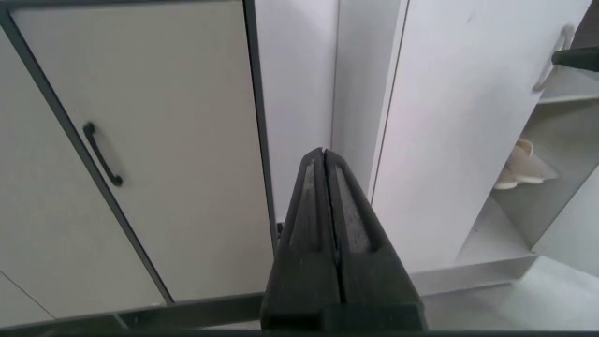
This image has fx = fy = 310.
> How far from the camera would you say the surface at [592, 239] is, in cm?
68.1 centimetres
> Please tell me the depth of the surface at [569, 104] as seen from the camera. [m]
0.664 metres
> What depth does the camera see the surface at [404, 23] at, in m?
0.371 metres
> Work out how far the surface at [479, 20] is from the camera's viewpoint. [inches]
14.8 inches
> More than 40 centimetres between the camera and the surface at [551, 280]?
yes
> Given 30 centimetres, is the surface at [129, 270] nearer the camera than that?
no
